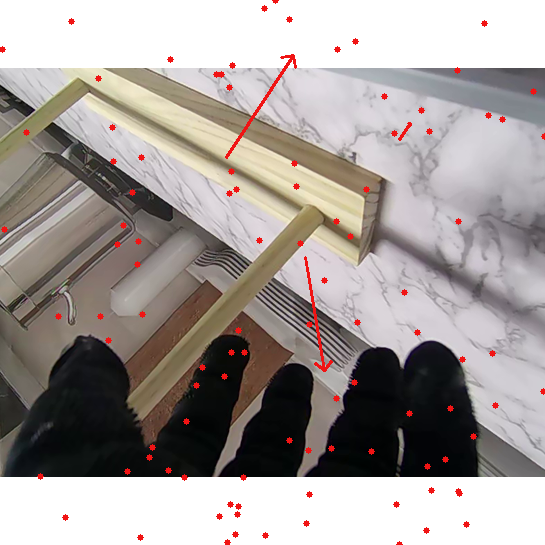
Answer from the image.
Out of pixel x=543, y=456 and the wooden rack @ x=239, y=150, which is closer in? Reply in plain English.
Looking at pixel x=543, y=456 and the wooden rack @ x=239, y=150, what sits nearer the lens is the wooden rack @ x=239, y=150.
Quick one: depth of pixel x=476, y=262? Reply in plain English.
From where the picture was taken, pixel x=476, y=262 is about 20.8 cm away.
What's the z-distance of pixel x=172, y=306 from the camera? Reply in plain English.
In this image, the depth of pixel x=172, y=306 is roughly 52.3 cm.
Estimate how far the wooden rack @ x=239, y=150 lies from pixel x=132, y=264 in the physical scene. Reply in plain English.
The distance separating pixel x=132, y=264 and the wooden rack @ x=239, y=150 is roughly 37.2 cm.
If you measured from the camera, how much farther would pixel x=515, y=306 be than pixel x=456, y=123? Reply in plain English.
Along the depth axis, pixel x=515, y=306 lies beyond pixel x=456, y=123 by 6.3 cm.
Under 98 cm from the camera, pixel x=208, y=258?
yes
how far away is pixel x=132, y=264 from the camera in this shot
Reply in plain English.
From where the picture was taken, pixel x=132, y=264 is about 56.1 cm away.
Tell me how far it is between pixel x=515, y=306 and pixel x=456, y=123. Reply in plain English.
From pixel x=515, y=306 to pixel x=456, y=123 it is 11.5 cm.
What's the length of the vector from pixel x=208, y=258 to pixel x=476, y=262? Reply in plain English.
In the real scene, pixel x=208, y=258 and pixel x=476, y=262 are separated by 39.2 cm, point to point.
